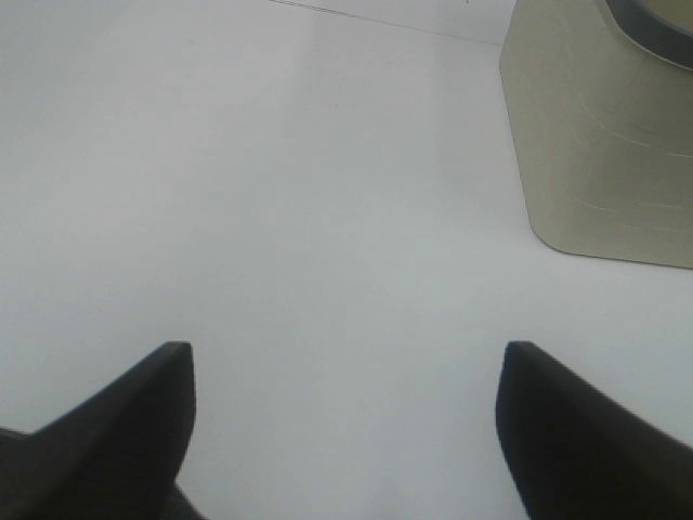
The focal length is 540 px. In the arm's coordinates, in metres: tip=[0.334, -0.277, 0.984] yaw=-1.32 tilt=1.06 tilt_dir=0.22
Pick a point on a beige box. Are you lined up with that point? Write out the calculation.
Beige box: pixel (606, 142)
Spot straight below the gripper: below the picture
Error right in the picture ~ 0.165 m
Error up in the picture ~ 0.199 m
Picture right, in the arm's axes = (cos(yaw), sin(yaw)) = (cos(-1.32), sin(-1.32)) = (0.248, -0.969)
Picture up, in the arm's axes = (-sin(yaw), cos(yaw)) = (0.969, 0.248)
Move = error right * picture right + error up * picture up = 0.165 * (0.248, -0.969) + 0.199 * (0.969, 0.248) = (0.234, -0.111) m
Goal = tip + move = (0.334, -0.277) + (0.234, -0.111) = (0.568, -0.388) m
Distance to move = sqrt(0.234**2 + (-0.111)**2) = 0.259 m
Lined up (within 0.02 m)? 0.259 >= 0.02, so no
